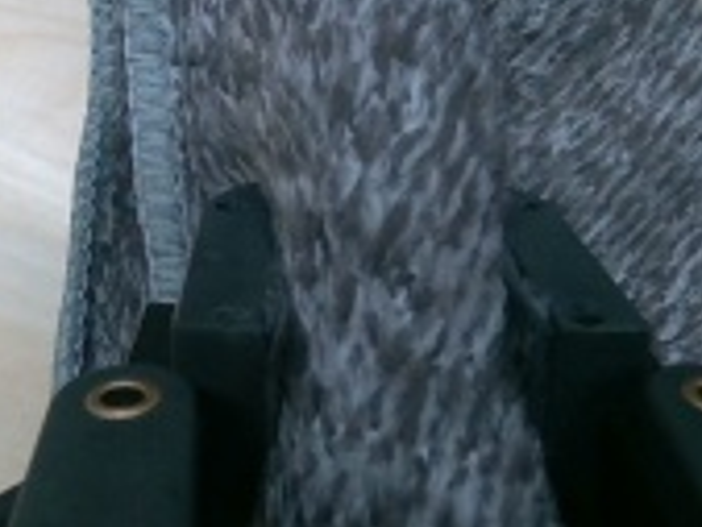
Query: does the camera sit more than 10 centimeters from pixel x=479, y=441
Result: no
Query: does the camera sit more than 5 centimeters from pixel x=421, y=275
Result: yes
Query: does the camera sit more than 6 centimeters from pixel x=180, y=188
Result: yes
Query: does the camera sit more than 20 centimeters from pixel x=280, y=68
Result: no
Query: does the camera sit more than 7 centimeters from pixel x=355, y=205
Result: yes
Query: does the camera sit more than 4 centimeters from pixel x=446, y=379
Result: yes
